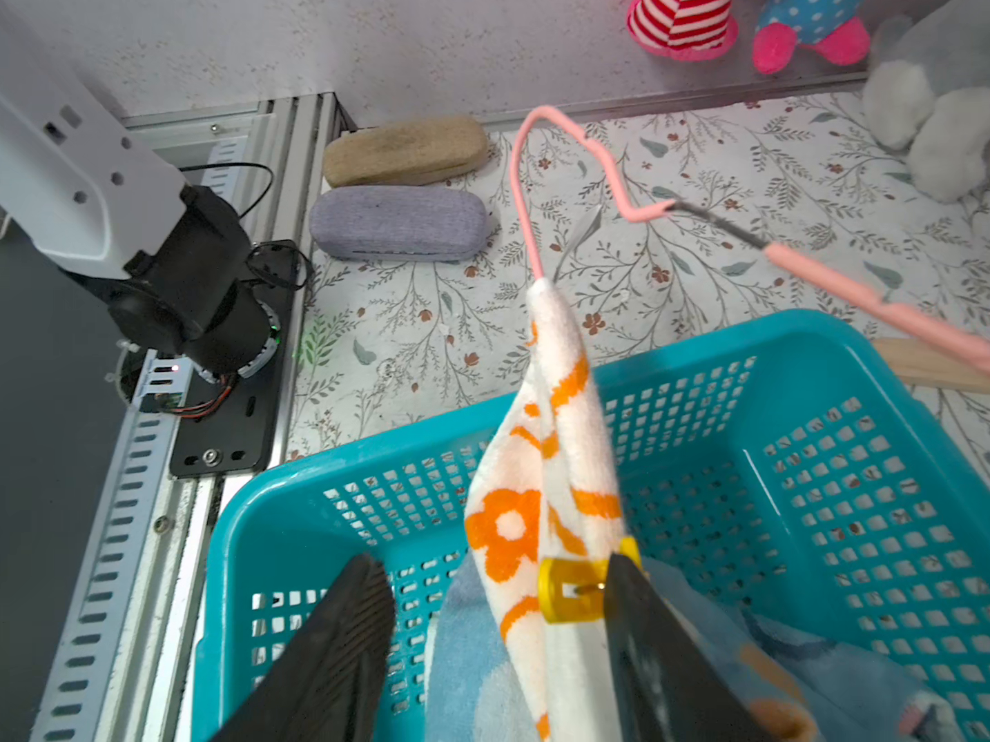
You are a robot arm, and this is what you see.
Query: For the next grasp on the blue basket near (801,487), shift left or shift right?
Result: The answer is right.
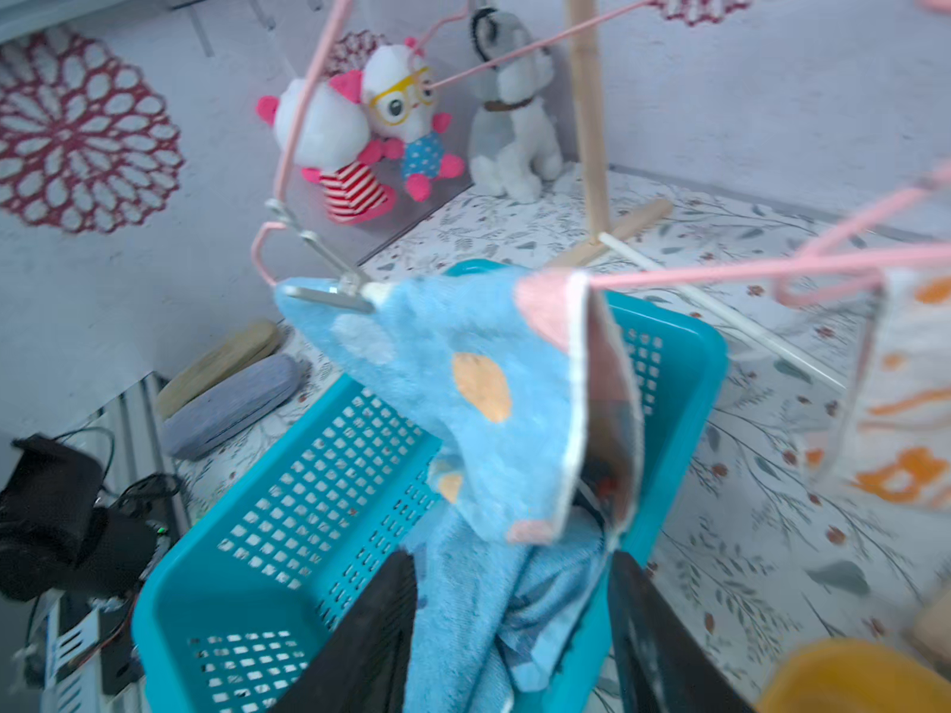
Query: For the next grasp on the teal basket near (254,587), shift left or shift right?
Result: The answer is left.
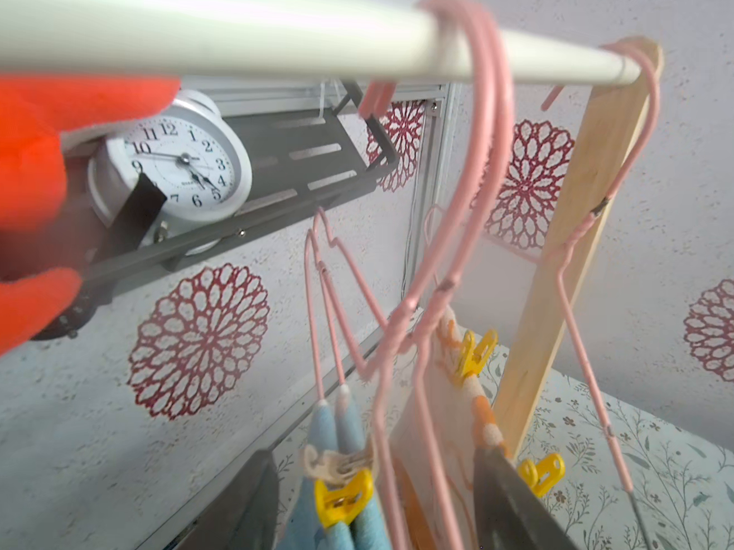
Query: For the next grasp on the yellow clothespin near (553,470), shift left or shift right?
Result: The answer is right.
